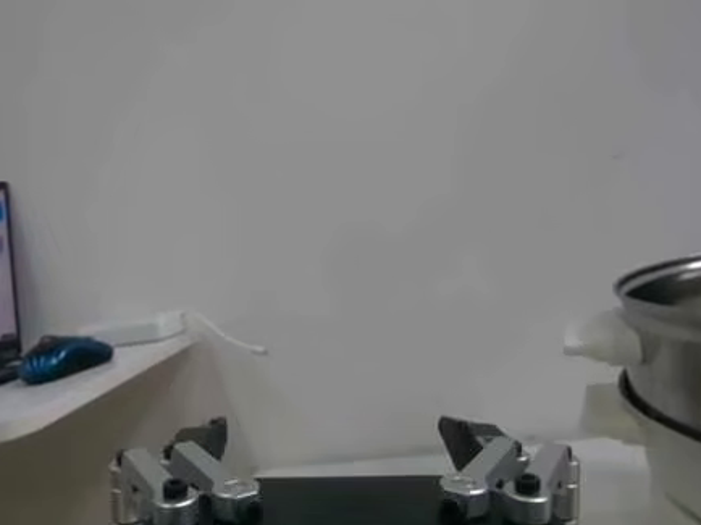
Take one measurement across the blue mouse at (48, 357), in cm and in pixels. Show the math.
Actual size ≈ 8.3 cm
Endpoints: (18, 368), (103, 340)
Size in the image = √((103 − 18)² + (368 − 340)²) = 89 px
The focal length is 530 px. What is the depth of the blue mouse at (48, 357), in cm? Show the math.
Distance from the camera = focal length × actual size ÷ size in the image = 530 × 8.3 ÷ 89 = 49.4 cm
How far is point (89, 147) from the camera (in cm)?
70.9
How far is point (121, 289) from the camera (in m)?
0.73
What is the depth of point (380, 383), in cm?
67.8
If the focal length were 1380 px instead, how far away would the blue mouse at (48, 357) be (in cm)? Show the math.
Distance from the camera = focal length × actual size ÷ size in the image = 1380 × 8.3 ÷ 89 = 128.7 cm
